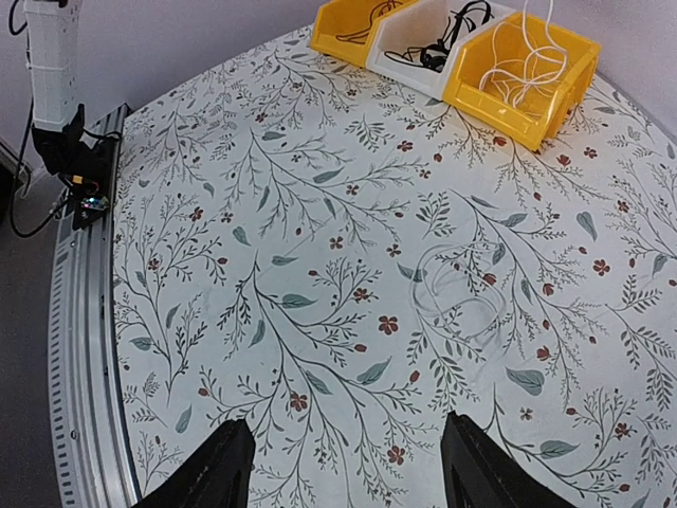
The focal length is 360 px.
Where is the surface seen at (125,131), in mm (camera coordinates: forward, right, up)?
(551, -390, 218)

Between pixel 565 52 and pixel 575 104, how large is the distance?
67 millimetres

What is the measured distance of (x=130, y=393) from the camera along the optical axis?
305mm

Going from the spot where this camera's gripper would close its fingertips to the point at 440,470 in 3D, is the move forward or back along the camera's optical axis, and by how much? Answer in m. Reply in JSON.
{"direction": "forward", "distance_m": 0.130}

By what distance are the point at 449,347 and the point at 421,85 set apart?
28.5cm

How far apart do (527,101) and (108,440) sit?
0.60m

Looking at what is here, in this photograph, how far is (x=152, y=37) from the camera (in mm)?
536

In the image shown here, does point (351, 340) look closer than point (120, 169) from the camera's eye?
Yes

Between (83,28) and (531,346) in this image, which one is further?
(83,28)

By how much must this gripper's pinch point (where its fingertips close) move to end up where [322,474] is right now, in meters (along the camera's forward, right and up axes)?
(0.146, -0.015, -0.118)

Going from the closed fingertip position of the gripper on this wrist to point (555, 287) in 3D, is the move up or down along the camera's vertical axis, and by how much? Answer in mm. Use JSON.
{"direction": "up", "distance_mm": 22}

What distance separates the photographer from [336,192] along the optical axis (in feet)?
1.20

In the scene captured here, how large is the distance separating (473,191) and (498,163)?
48 millimetres

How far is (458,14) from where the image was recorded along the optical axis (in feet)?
1.31

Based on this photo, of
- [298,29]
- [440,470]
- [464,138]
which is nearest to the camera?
[440,470]

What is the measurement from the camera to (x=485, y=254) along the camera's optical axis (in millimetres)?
298

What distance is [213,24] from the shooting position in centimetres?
56.8

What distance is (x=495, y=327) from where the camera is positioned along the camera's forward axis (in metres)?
0.27

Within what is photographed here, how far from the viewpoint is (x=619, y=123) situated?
33.2 cm

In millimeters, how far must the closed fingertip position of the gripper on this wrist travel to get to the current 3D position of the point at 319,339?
203

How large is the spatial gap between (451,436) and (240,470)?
0.06 meters

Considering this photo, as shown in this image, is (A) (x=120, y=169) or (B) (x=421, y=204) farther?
(A) (x=120, y=169)

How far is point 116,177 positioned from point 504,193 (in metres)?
0.54

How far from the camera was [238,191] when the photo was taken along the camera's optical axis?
39.9 cm

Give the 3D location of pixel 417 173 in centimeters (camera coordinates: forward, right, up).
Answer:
(35.6, 7.8, 8.0)

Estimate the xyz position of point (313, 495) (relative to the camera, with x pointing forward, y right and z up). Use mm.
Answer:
(232, -20, -186)

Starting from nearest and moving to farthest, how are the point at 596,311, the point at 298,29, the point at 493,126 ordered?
the point at 596,311, the point at 493,126, the point at 298,29
